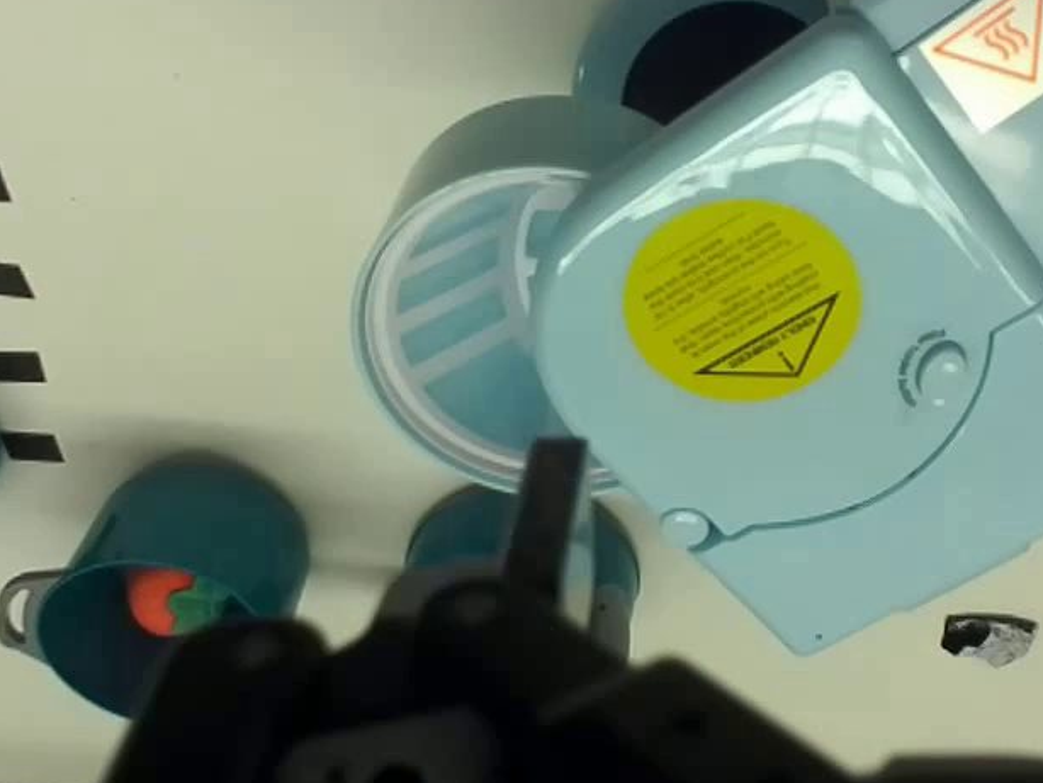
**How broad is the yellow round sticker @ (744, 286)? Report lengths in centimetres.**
6.4 cm

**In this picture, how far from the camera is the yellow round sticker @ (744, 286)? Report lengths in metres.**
0.337 m

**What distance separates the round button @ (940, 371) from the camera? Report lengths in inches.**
13.8 in

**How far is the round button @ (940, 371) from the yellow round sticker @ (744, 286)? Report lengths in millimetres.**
62 mm

